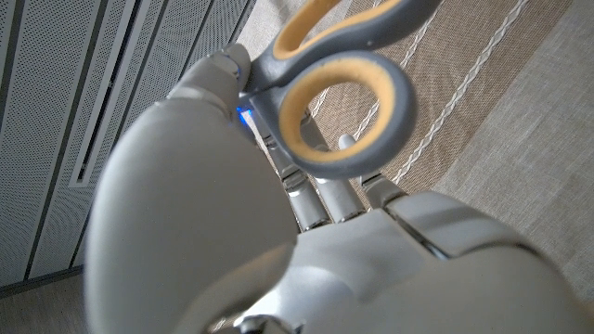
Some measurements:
- farther of the spot at (190, 51) and the spot at (489, 109): The spot at (190, 51).
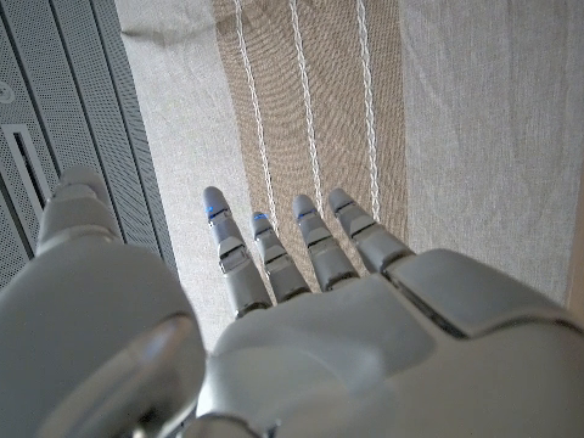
- farther of the spot at (462, 196) and the spot at (12, 162): The spot at (12, 162).
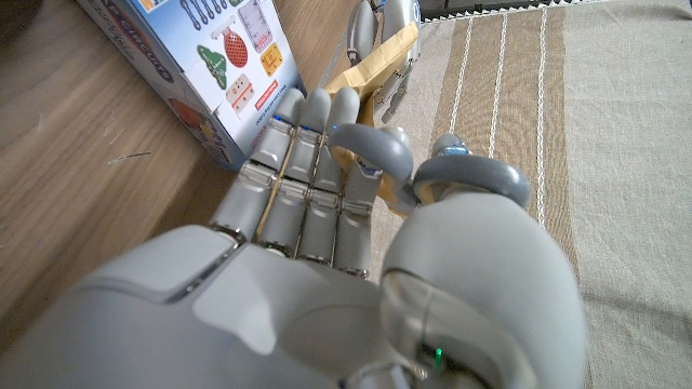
- farther of the spot at (628, 72) and the spot at (547, 44): The spot at (547, 44).
